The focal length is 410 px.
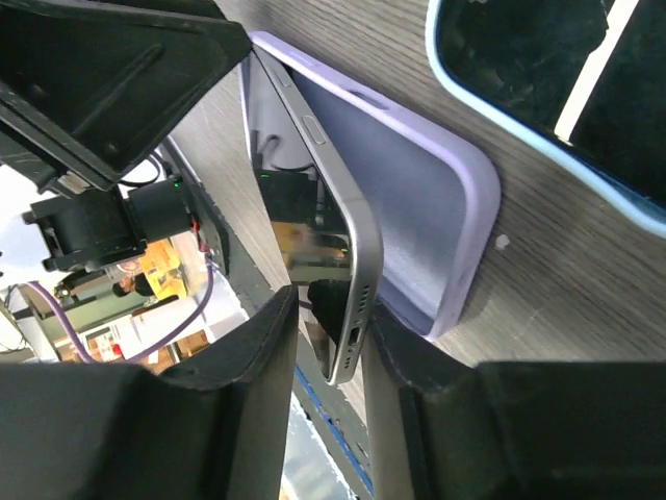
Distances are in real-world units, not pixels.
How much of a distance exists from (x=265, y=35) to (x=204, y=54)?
0.028 m

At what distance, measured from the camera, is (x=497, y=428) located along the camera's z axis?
3.5cm

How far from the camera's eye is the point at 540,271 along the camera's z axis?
0.107 m

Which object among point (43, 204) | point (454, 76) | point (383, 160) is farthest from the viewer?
point (43, 204)

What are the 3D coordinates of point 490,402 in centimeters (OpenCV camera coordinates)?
(1.4, 1.4, 3.6)

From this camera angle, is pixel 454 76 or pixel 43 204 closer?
pixel 454 76

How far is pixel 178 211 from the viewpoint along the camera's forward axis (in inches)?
17.53

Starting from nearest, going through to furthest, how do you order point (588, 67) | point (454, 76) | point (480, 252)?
1. point (588, 67)
2. point (454, 76)
3. point (480, 252)

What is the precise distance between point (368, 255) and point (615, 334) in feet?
0.200

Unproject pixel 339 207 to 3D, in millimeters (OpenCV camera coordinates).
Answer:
(1, -10, 100)

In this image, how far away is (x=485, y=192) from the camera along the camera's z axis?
103mm

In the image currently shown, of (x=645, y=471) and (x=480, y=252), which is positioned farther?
(x=480, y=252)

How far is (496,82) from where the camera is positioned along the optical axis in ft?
0.283

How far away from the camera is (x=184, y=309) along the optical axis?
0.832 m

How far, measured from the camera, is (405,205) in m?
0.146

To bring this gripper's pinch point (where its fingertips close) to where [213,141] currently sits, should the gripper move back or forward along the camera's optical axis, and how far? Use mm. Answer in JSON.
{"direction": "forward", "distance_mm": 180}

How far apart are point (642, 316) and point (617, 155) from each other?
0.129 feet

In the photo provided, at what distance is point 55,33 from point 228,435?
0.152m

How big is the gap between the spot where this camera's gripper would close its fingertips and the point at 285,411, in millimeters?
43

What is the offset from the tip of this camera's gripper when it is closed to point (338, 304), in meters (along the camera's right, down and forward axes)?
(0.004, -0.003, -0.035)

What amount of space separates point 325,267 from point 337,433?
0.242 m

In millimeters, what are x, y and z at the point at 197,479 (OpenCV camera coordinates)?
(-19, 32, 57)

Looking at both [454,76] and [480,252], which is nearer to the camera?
[454,76]

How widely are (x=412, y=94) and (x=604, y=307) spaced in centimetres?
7.8

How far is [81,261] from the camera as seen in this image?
0.384 meters

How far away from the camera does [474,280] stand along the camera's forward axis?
0.426 feet

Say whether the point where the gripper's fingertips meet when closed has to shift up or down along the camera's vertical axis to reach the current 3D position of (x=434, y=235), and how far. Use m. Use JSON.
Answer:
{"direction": "up", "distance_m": 0.023}
